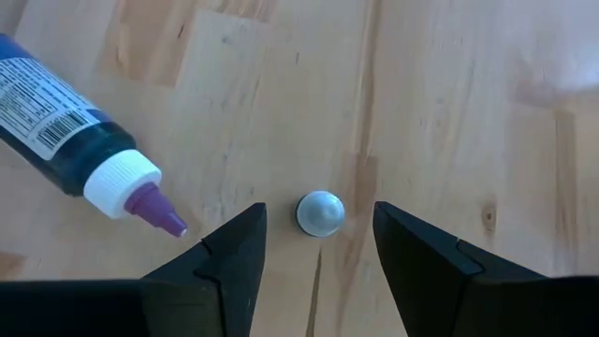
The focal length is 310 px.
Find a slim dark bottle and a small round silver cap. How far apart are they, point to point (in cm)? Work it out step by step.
Slim dark bottle: pixel (56, 117), depth ≈ 11.7 cm
Small round silver cap: pixel (320, 213), depth ≈ 14.1 cm
Gap across the image ≈ 11.2 cm
Depth gap = 14.1 - 11.7 = 2.4 cm
Straight-line distance = √(gap across the image² + depth gap²) = √(11.2² + 2.4²) = 11.5 cm
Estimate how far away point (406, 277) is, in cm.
8.3
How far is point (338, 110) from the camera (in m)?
0.161
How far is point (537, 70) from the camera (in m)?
0.175
